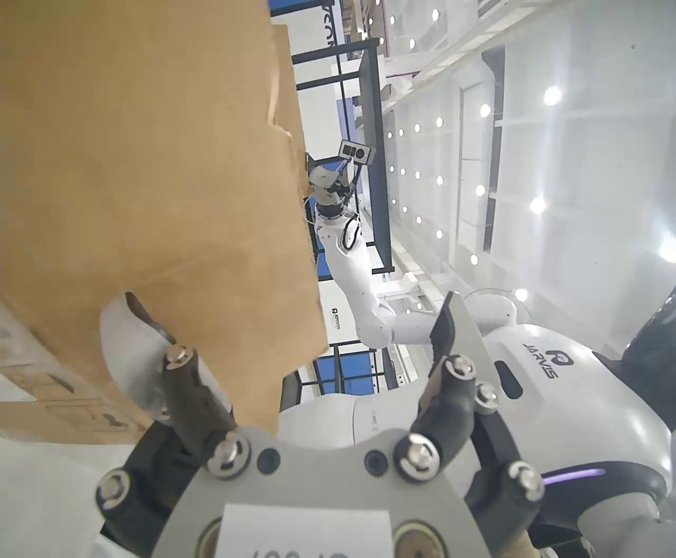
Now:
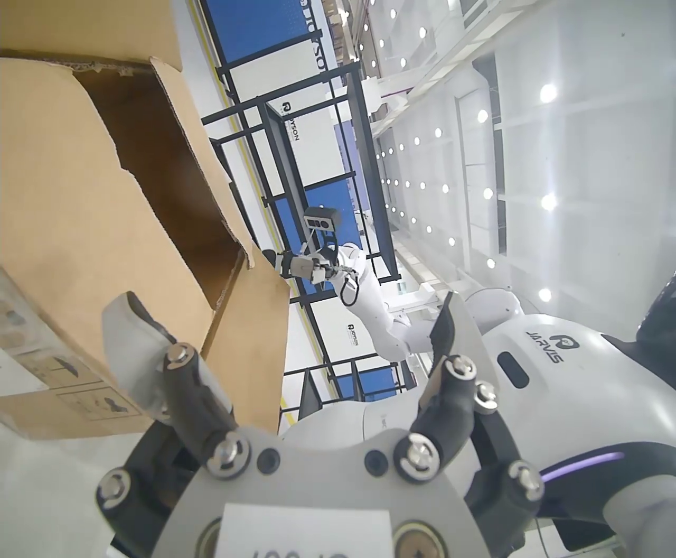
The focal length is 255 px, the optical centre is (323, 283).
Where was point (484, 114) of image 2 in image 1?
[486, 109]
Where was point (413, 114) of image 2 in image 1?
[417, 99]
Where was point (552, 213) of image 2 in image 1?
[541, 216]
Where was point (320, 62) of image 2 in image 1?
[327, 31]
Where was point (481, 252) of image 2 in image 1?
[466, 247]
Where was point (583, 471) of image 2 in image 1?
[567, 483]
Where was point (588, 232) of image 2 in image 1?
[571, 239]
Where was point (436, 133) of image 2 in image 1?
[437, 123]
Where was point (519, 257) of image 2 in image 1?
[502, 256]
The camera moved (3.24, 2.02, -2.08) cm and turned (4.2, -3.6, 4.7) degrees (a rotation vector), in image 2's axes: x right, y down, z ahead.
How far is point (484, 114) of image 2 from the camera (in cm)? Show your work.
In image 1: (486, 109)
Lens distortion: too large to triangulate
Depth ≈ 422.5 cm
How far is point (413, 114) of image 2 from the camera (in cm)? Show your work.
In image 1: (417, 99)
Lens distortion: small
Corrected for the turn = (417, 99) rotated by (-4.2, 3.6, -4.7) degrees = (416, 115)
Disparity in x = 416 − 413 = 3 px, too small to triangulate
Depth ≈ 542.7 cm
